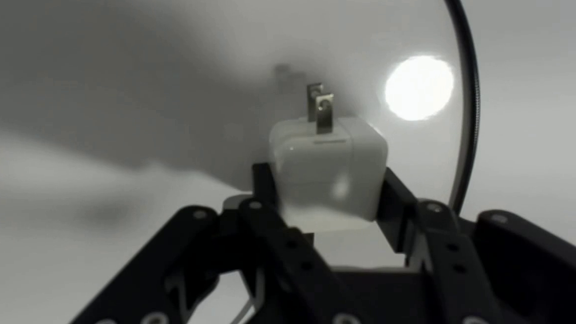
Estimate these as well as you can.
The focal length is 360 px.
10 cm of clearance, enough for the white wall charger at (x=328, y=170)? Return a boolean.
True

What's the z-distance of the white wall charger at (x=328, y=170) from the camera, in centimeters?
Roughly 14.1 cm

